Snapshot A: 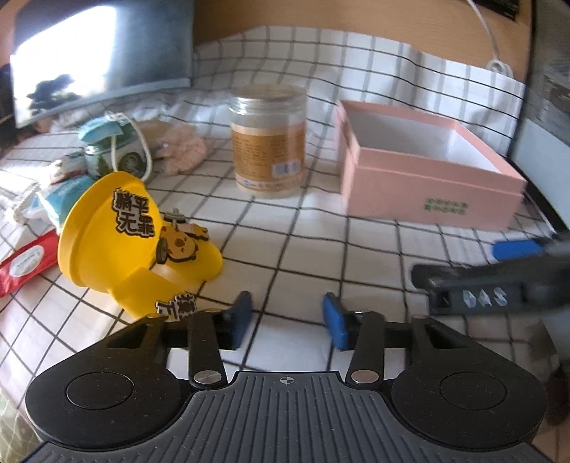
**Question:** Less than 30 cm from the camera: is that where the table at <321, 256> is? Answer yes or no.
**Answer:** Yes

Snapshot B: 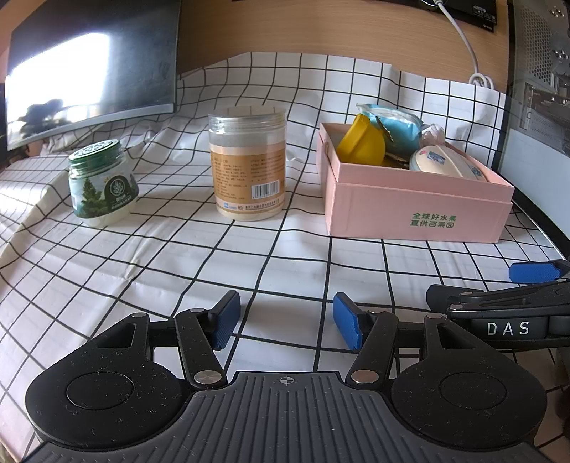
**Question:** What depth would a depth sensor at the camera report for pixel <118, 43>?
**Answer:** 30.3 cm

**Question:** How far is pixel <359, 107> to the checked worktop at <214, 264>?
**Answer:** 22.1 cm

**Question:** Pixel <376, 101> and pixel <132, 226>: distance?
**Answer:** 39.1 cm

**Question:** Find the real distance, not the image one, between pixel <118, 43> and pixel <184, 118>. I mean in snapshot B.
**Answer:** 20.8 cm

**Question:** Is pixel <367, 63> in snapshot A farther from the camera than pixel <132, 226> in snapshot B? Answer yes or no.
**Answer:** Yes

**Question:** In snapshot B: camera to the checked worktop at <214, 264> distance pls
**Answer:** 20.0 cm

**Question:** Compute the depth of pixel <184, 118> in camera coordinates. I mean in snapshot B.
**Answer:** 44.3 cm

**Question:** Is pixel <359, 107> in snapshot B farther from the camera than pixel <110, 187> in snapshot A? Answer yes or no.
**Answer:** Yes

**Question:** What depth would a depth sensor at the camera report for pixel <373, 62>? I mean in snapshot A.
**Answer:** 34.9 cm

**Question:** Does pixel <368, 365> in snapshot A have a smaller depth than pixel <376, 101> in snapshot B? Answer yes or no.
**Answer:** Yes

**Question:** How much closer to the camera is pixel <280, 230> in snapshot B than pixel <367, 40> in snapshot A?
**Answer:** 9.6 cm

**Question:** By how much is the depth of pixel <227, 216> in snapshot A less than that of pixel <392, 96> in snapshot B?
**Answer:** 13.9 cm

